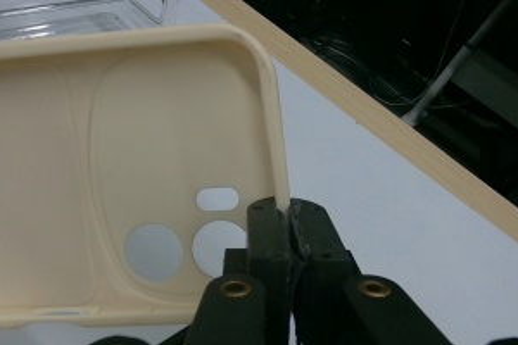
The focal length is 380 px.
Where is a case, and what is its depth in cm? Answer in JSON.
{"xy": [85, 150], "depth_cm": 9.4}
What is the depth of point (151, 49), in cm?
8.4
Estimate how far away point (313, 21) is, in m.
1.766
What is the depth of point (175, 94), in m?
0.087
